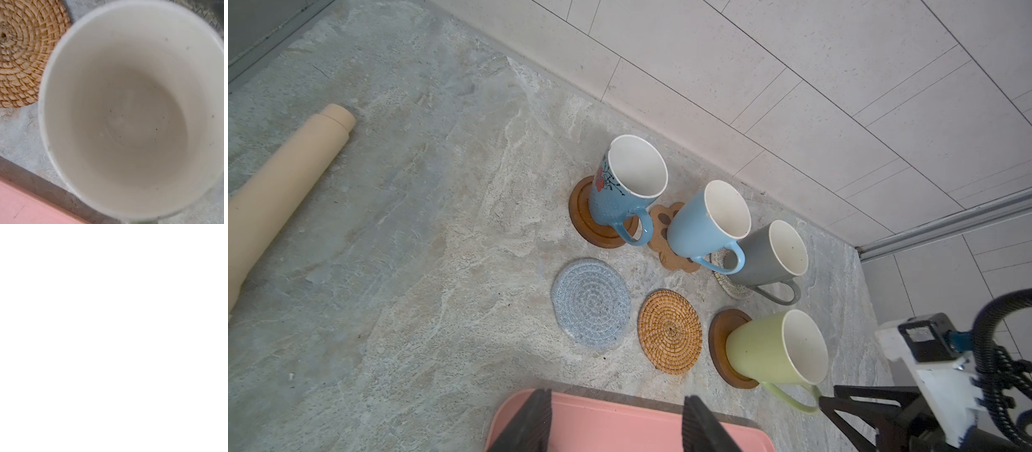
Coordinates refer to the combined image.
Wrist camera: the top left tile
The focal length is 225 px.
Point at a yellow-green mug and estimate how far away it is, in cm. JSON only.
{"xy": [141, 107], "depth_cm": 19.1}
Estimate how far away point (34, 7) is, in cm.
18.6
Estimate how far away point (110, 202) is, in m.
0.094
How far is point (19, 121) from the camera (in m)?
0.194
